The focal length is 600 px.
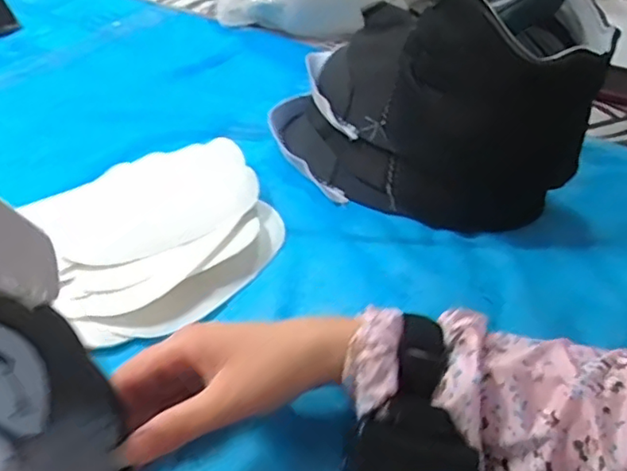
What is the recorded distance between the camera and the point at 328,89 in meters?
0.557

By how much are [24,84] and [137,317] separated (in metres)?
0.405

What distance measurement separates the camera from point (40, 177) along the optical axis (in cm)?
56.2

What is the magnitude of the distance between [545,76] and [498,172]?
4.17 inches

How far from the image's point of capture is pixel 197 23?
806 mm

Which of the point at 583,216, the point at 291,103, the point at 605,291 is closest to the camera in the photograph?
the point at 605,291

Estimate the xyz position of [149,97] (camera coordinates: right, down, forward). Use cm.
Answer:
(-18.2, -15.3, 67.8)

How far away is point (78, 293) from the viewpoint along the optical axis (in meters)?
0.428

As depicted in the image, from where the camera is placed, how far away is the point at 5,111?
0.645 metres

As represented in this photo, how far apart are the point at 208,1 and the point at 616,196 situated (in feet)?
1.992

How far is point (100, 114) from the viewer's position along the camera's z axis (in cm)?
65.1

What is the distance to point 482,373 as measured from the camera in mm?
319

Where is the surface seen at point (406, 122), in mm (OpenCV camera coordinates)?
(76, -92, 486)

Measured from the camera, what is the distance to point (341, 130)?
532 mm

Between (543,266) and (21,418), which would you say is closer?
(21,418)

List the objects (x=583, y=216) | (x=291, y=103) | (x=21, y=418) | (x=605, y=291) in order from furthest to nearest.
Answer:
1. (x=291, y=103)
2. (x=583, y=216)
3. (x=605, y=291)
4. (x=21, y=418)

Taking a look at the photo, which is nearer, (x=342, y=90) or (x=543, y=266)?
(x=543, y=266)

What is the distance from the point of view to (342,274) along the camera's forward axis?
1.552 feet

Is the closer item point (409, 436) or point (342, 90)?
point (409, 436)

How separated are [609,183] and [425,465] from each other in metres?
0.349

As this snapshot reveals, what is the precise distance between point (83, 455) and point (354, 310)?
213 mm

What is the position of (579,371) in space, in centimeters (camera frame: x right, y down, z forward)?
(14.5, 7.4, 31.7)
